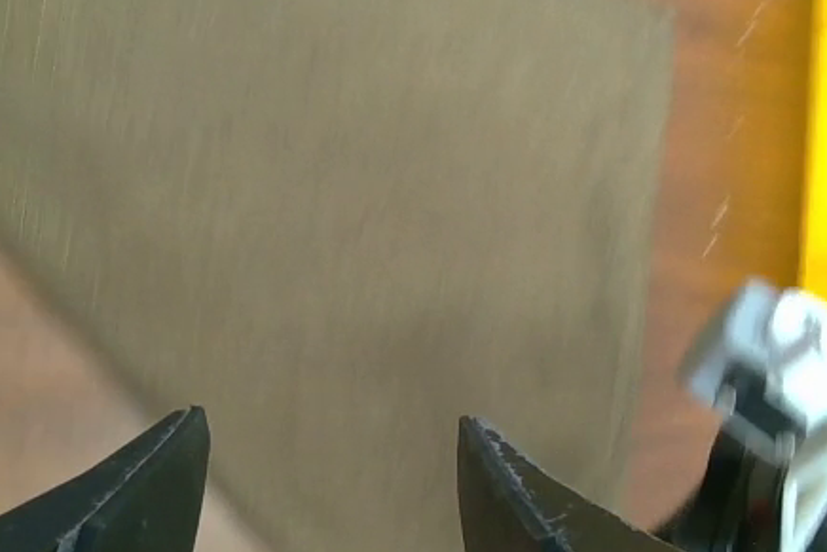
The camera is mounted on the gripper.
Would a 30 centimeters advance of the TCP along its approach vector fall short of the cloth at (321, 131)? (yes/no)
No

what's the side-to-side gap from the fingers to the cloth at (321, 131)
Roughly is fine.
Left: 1 centimeter

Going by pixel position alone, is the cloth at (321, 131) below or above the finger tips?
Above

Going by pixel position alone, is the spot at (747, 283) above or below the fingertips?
Above

